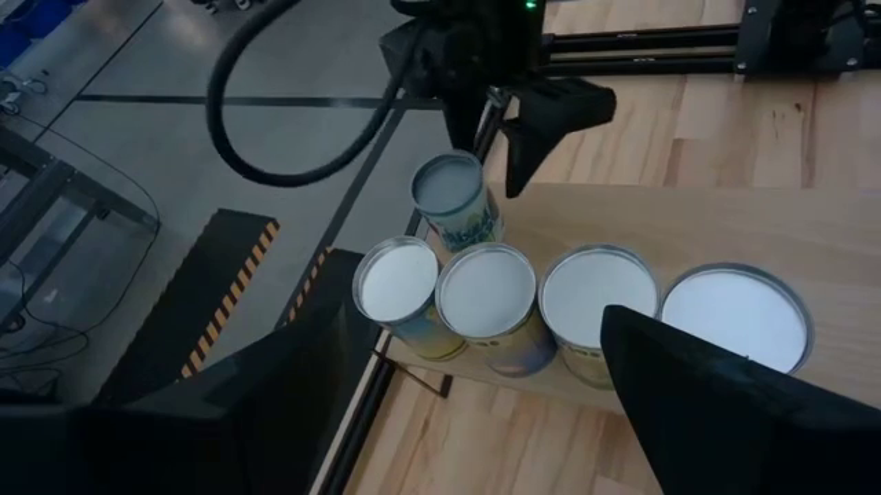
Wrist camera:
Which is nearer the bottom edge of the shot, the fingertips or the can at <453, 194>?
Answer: the fingertips
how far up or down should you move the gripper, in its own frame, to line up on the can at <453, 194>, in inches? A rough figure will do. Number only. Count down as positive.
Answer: 1
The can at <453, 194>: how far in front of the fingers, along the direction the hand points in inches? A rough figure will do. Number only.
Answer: 10
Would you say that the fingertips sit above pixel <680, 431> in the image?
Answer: yes
